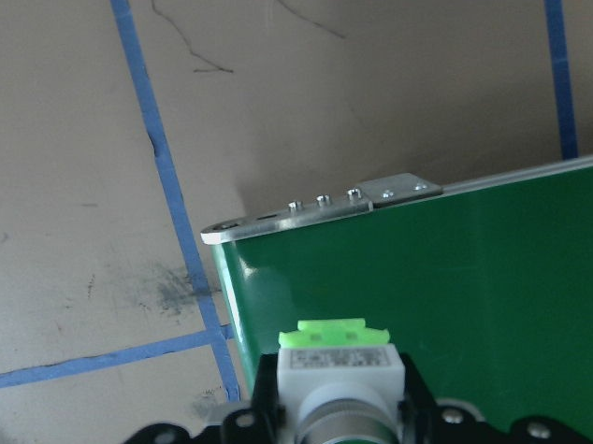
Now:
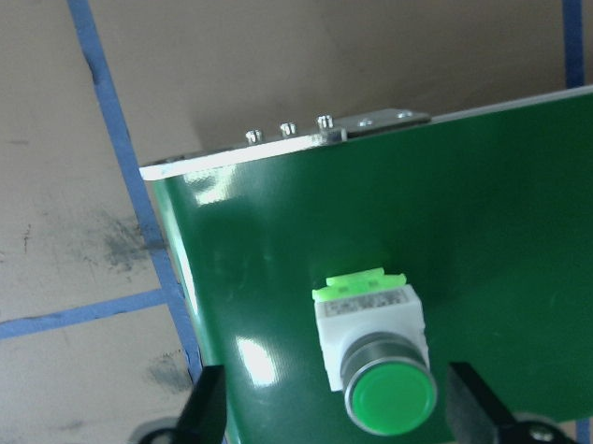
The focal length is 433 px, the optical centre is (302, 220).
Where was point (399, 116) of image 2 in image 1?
[416, 188]
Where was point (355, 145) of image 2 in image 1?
[379, 214]
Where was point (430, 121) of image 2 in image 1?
[441, 194]
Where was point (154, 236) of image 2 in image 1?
[201, 284]
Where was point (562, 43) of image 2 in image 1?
[556, 116]
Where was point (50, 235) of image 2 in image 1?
[111, 283]
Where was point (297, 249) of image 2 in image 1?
[332, 300]
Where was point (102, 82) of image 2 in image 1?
[161, 155]
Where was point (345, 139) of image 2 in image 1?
[371, 210]
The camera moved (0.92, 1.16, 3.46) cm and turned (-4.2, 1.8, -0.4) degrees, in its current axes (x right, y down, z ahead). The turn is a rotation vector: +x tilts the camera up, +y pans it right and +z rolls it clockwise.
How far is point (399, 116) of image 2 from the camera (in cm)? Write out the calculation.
Match in image 1: (416, 188)
Lens distortion: small
With the camera's turn undone = (416, 188) rotated by (4.2, -1.8, 0.4) degrees = (403, 157)
Disparity in y = 157 - 116 = 41 px
Pixels from centre = 157 - 220 = -63 px
Depth = (focal length × move down - pixels from centre × move ahead) / disparity = (433 × 1.16 - (-63) × 3.46) / 41 = (502.28 - (-217.98)) / 41 = 720.26 / 41 = 17.6 cm
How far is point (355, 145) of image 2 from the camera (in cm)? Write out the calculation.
Match in image 1: (379, 214)
Lens distortion: small
With the camera's turn undone = (379, 214) rotated by (4.2, -1.8, 0.4) degrees = (365, 183)
Disparity in y = 183 - 145 = 38 px
Pixels from centre = 183 - 220 = -37 px
Depth = (focal length × move down - pixels from centre × move ahead) / disparity = (433 × 1.16 - (-37) × 3.46) / 38 = (502.28 - (-128.02)) / 38 = 630.3 / 38 = 16.6 cm
